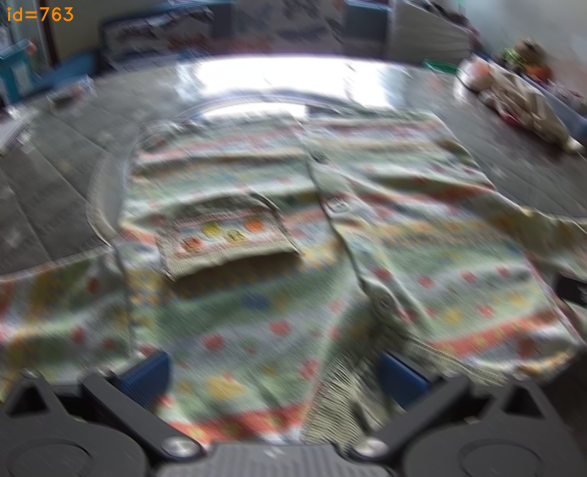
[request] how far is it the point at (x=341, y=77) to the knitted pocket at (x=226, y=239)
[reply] 37.1 centimeters
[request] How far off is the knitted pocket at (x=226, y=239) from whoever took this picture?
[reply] 19.9 centimeters
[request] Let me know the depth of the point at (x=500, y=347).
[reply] 15.0 centimeters
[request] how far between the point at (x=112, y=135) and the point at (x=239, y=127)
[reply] 14.3 centimeters
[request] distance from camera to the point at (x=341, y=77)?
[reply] 45.0 centimeters
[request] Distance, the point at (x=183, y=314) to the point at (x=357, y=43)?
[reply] 192.8 centimeters
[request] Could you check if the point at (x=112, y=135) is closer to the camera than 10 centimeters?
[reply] no
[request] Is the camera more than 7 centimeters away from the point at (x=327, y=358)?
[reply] yes
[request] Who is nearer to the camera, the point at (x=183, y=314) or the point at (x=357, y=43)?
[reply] the point at (x=183, y=314)
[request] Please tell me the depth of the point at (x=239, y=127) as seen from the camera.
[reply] 31.5 centimeters
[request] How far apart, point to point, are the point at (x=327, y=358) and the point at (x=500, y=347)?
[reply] 10.5 centimeters
